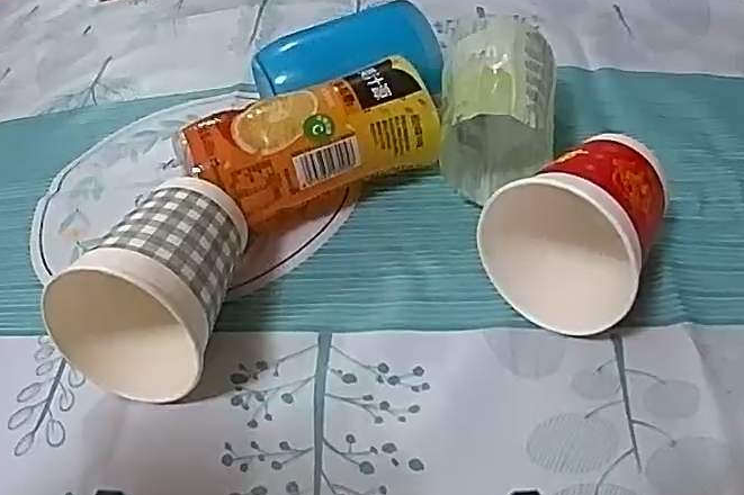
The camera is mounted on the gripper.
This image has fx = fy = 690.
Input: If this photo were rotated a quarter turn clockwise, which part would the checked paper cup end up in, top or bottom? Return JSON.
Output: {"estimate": "top"}
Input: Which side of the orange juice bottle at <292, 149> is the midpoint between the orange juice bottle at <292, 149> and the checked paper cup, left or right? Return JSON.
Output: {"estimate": "left"}
